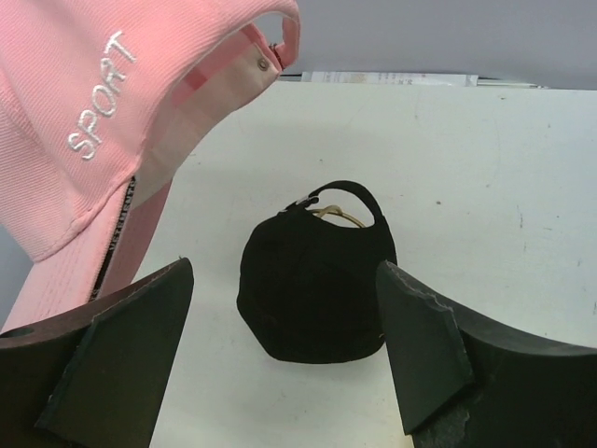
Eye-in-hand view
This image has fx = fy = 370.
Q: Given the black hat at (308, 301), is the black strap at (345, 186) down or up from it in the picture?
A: Up
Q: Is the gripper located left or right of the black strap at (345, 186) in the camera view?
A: Left
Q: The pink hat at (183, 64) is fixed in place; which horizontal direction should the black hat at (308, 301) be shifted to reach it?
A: Left
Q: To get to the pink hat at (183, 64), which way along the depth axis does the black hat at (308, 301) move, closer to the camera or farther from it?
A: Closer
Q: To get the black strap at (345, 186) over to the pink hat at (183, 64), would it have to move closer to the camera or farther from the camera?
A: Closer
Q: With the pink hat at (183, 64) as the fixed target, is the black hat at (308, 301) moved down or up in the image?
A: Up
